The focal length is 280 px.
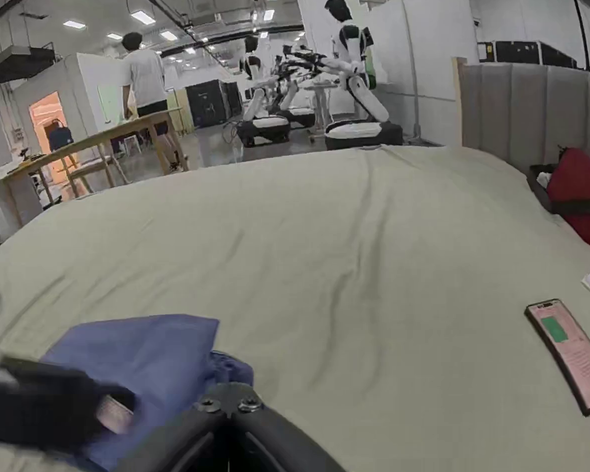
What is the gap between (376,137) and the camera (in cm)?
229.8

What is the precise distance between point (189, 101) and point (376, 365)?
8270 mm

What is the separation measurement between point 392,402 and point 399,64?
3670 millimetres

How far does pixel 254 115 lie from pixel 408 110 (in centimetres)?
196.0

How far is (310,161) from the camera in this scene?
3.158ft

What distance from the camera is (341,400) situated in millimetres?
222

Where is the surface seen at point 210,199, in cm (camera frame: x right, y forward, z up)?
(-21.9, 72.0, 10.0)

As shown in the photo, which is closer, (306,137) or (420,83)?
(420,83)

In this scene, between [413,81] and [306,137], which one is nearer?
[413,81]

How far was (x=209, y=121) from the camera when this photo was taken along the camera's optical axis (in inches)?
288.49

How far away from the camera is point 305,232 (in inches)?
19.69

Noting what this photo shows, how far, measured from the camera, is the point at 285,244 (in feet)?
1.531

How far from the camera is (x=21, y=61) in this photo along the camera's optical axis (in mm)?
3346

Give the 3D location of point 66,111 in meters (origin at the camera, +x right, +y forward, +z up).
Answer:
(-5.262, 4.921, 3.279)

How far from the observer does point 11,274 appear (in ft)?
1.571

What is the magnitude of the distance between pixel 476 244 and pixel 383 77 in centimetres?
333.3

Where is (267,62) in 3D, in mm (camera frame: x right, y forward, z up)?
(-250, 3368, 2323)

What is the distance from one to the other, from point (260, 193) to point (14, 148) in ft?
26.278

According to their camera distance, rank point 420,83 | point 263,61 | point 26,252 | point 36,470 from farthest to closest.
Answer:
point 263,61
point 420,83
point 26,252
point 36,470

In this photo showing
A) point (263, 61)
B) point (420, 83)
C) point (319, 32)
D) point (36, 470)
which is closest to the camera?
point (36, 470)

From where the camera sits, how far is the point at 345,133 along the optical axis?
7.741ft

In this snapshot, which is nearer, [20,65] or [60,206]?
[60,206]

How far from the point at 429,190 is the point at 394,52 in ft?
10.667
